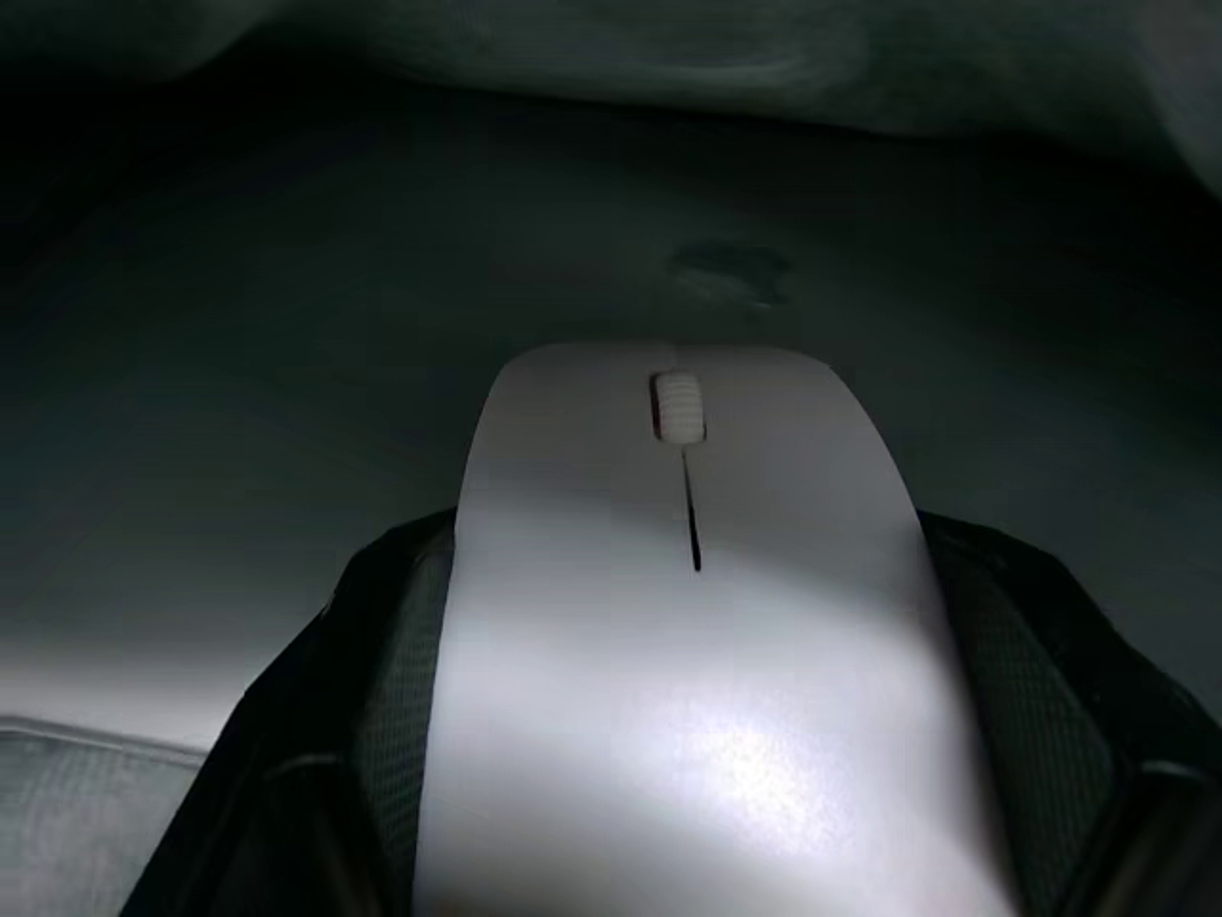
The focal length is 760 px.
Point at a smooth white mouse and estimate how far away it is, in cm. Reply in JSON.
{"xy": [701, 705], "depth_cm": 7.1}
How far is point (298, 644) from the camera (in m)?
0.068
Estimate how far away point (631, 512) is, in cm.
8.3
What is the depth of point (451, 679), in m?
0.072
